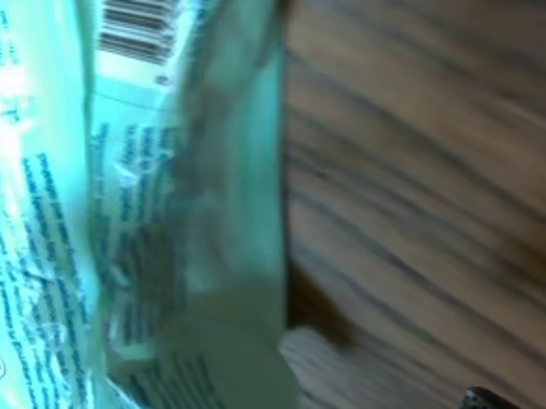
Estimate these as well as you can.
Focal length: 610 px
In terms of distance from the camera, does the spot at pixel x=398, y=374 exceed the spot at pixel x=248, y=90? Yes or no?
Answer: Yes.
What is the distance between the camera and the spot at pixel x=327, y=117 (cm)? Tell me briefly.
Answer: Its depth is about 11.2 centimeters.
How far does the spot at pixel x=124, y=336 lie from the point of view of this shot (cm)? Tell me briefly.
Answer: Somewhere near 10.0 centimeters.
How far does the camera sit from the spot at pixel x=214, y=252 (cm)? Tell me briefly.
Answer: That's 11.1 centimeters.
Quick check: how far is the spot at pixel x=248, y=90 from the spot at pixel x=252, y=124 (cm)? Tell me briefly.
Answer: It's about 0.7 centimeters.
